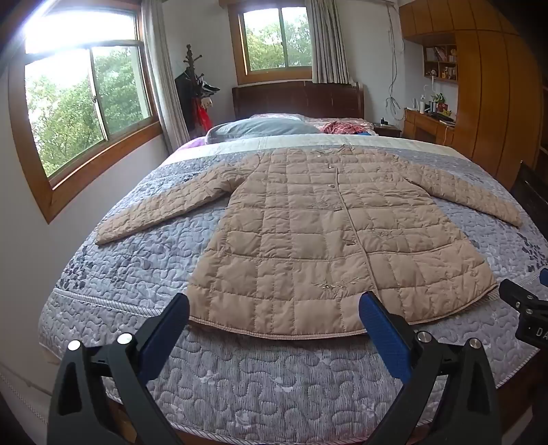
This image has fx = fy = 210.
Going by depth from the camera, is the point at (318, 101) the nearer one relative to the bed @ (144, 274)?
No.
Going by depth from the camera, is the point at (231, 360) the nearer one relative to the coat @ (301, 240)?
Yes.
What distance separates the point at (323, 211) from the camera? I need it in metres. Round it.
0.38 metres.
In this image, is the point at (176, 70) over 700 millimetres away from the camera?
Yes.
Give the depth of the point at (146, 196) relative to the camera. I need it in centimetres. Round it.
56 centimetres.
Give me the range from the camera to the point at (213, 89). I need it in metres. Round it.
2.02 metres.
